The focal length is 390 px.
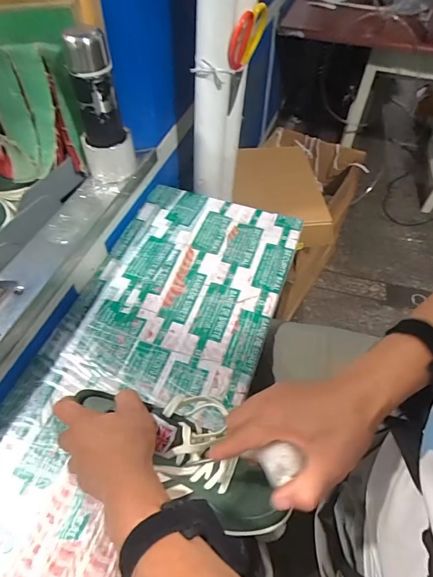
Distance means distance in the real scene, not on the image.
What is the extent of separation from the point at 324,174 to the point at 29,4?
3.682ft

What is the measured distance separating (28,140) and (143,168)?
0.211 m

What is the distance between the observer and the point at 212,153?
850 mm

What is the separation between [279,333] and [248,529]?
28.1 cm

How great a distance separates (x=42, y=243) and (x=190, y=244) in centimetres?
25.5

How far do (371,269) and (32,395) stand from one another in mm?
1394

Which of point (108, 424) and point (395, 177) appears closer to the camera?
point (108, 424)

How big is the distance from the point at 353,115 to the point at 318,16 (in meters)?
0.385

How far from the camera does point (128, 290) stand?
664 millimetres

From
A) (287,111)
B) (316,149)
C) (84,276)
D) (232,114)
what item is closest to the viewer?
(84,276)

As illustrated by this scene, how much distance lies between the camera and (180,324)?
62.5cm

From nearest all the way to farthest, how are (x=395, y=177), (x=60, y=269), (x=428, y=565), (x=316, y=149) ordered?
(x=428, y=565) < (x=60, y=269) < (x=316, y=149) < (x=395, y=177)

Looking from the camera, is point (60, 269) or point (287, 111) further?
point (287, 111)

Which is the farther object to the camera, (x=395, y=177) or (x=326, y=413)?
(x=395, y=177)

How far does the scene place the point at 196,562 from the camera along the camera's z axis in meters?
0.268

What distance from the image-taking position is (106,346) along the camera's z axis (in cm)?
59.8

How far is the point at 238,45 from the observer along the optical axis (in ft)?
2.180

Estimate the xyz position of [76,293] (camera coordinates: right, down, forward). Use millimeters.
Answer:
(-238, 9, 662)

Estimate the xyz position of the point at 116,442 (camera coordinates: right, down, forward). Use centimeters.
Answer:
(-9.5, 14.6, 37.0)

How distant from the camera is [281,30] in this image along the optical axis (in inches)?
55.53

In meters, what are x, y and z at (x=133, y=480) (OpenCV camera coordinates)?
(-0.071, 0.164, 0.331)

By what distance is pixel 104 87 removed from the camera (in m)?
0.608

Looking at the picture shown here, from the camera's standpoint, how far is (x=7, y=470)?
0.490 meters
